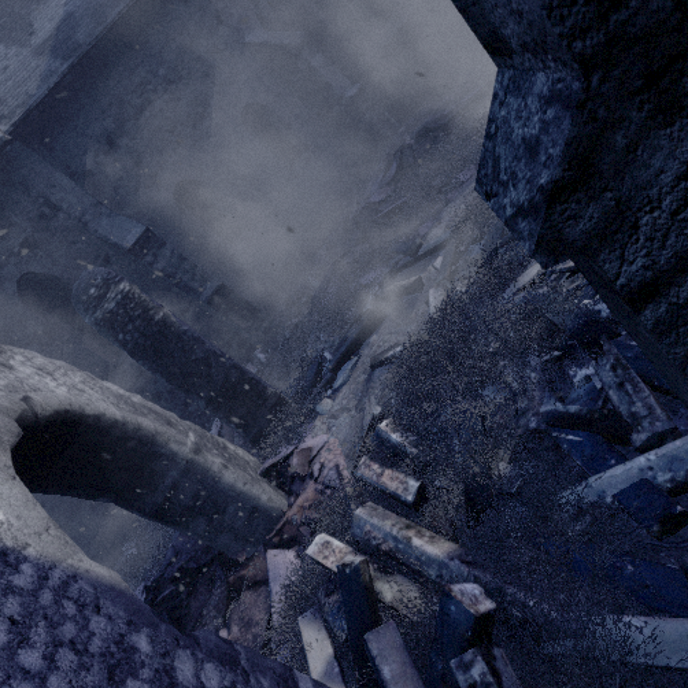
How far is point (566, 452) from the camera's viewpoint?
2.87 metres

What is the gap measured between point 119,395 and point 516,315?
440 centimetres

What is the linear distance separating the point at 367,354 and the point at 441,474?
3307 millimetres

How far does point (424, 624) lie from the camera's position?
273 centimetres

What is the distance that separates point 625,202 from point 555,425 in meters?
2.49

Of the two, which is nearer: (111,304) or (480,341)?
(480,341)

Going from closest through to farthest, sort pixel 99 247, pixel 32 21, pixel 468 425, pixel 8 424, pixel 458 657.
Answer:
pixel 458 657 < pixel 8 424 < pixel 468 425 < pixel 99 247 < pixel 32 21

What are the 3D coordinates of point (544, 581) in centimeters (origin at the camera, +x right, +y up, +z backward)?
(113, -134, -246)

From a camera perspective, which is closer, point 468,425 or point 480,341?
point 468,425

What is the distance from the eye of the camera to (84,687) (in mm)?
1448

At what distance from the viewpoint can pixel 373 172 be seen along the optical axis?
510 inches

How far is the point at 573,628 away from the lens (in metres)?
2.26

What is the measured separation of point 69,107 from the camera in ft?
33.1

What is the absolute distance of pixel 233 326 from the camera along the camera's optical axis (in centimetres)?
1065

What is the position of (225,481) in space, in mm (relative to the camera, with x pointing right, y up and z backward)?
(-1379, -1606, -5033)

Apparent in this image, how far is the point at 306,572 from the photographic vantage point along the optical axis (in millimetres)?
4276

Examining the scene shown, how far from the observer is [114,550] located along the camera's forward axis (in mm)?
10228

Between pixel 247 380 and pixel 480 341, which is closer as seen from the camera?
pixel 480 341

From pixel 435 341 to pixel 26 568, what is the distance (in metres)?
3.98

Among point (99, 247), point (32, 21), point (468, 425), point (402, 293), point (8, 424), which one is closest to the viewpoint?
point (8, 424)

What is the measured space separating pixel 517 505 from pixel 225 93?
40.3 ft

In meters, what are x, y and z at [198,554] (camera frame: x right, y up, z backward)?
(-1.79, -2.59, -5.29)

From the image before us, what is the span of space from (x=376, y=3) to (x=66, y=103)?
24.6ft
